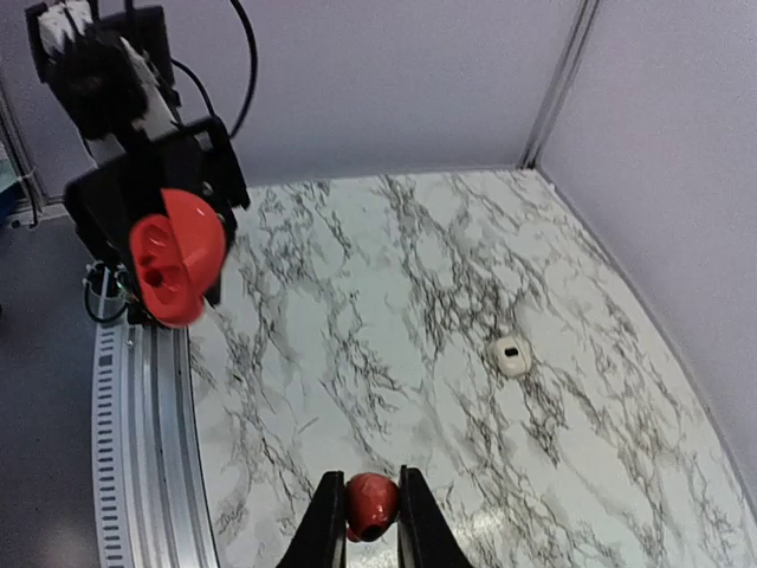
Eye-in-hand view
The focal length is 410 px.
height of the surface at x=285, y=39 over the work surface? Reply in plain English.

It's 23 cm up.

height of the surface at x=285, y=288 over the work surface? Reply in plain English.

It's 0 cm up.

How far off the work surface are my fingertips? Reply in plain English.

The tips are 32 cm up.

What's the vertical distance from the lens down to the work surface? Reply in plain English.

The camera is at 42 cm.

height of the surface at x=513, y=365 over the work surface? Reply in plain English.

Its height is 2 cm.

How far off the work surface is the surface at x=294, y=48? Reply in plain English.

It's 21 cm up.

